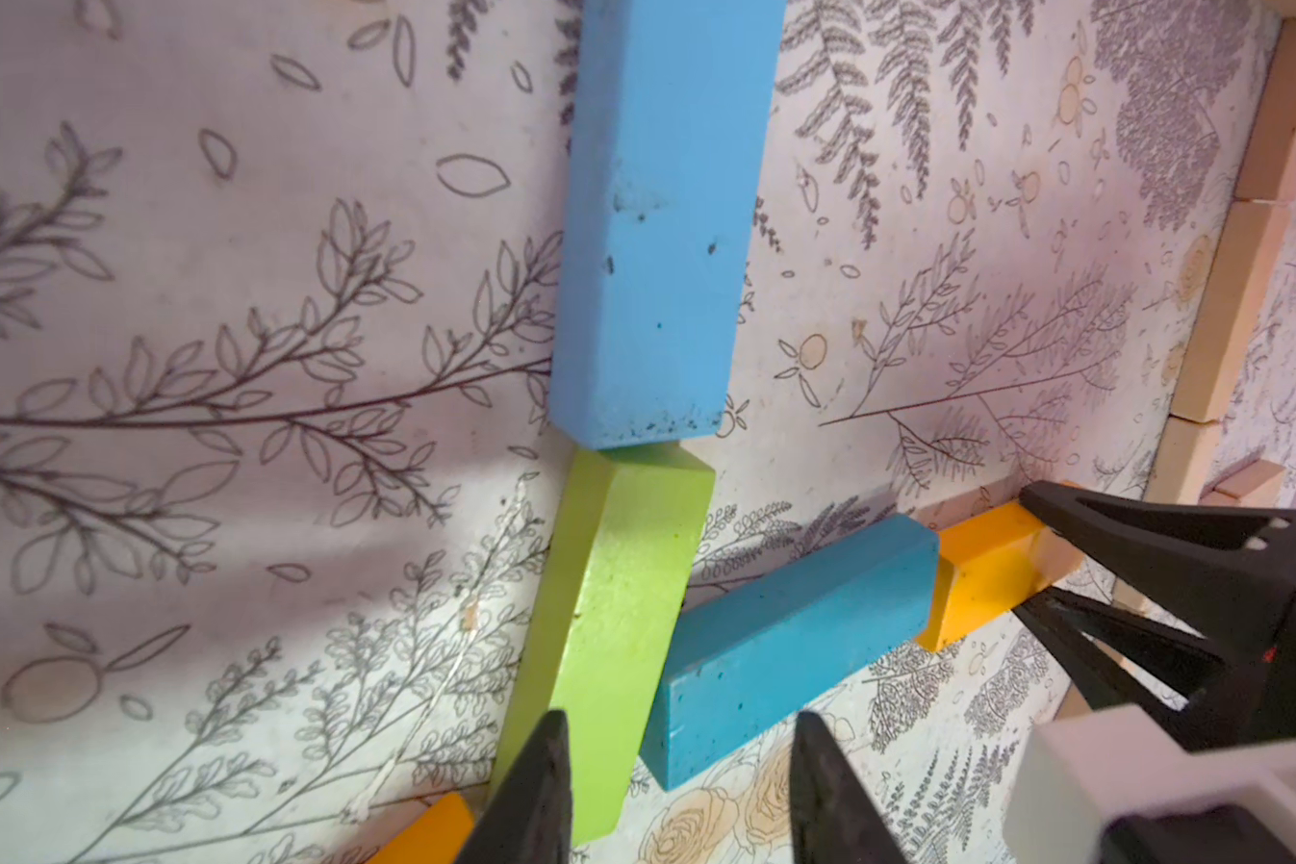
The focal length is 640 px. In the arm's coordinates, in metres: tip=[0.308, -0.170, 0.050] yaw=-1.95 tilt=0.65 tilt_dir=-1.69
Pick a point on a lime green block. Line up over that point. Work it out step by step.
Lime green block: at (618, 629)
Spot straight below the gripper: (605, 638)
Error right in the image ~ 0.002 m
Error up in the image ~ 0.000 m
Image right, in the arm's axes = (cos(yaw), sin(yaw)) = (cos(-1.95), sin(-1.95)) = (-0.370, -0.929)
Image up, in the arm's axes = (-sin(yaw), cos(yaw)) = (0.929, -0.370)
Move = error right * image right + error up * image up = 0.002 * (-0.370, -0.929) + 0.000 * (0.929, -0.370) = (-0.001, -0.002) m
Goal = tip + move = (0.308, -0.170) + (-0.001, -0.002) = (0.307, -0.172) m
Distance to move = sqrt((-0.001)**2 + (-0.002)**2) = 0.002 m
Lined up before moving (within 0.02 m)? 0.002 < 0.02, so yes
